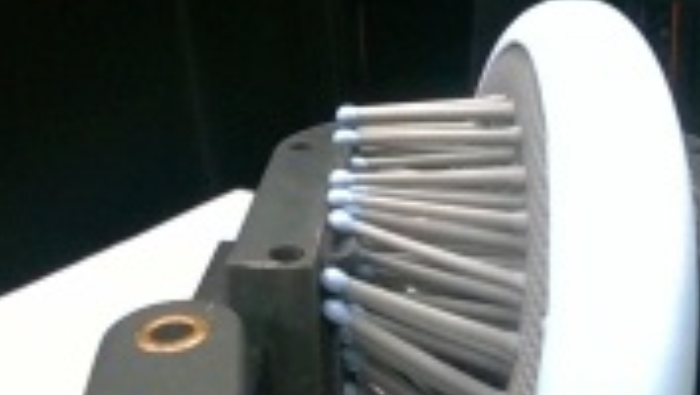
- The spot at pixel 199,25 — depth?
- about 1.508 m
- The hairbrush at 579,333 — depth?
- about 0.071 m
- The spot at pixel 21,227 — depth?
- about 1.342 m
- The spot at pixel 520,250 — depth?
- about 0.090 m
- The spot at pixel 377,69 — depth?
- about 1.626 m
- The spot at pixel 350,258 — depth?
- about 0.091 m
